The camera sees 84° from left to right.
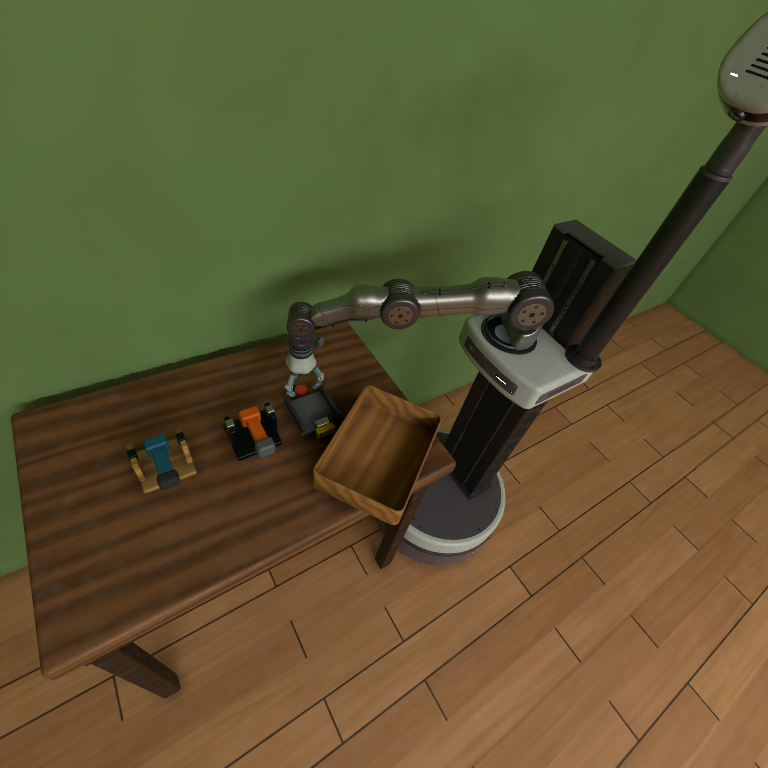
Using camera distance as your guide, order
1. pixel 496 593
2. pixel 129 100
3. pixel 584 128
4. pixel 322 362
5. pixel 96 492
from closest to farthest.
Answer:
pixel 129 100 < pixel 96 492 < pixel 322 362 < pixel 584 128 < pixel 496 593

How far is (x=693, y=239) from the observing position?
2.701 m

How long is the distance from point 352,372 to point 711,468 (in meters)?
2.171

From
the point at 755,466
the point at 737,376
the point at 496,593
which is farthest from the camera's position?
the point at 737,376

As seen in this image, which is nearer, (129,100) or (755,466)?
(129,100)

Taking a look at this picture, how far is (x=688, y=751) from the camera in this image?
56.71 inches

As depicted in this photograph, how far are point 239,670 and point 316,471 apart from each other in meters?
0.908

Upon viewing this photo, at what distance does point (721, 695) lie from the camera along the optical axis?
1569 mm

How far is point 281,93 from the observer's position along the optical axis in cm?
87.4

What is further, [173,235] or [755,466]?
[755,466]

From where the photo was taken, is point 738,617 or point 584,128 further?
point 738,617

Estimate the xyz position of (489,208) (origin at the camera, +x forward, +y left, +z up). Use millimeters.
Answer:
(1463, -361, 601)

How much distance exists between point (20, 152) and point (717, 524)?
280.3 cm

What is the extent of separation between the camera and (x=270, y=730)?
1.309 meters

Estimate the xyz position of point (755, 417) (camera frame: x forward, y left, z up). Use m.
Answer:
(2.610, -2.271, -0.205)

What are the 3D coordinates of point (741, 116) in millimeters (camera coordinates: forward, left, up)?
(614, -514, 385)

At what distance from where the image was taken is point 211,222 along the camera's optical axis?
3.230 ft

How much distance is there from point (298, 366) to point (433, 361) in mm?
1056

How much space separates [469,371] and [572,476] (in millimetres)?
731

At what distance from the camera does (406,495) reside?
100.8cm

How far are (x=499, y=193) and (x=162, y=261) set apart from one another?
1068mm

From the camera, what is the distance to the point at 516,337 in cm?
101.1

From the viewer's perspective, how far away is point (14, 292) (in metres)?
0.870
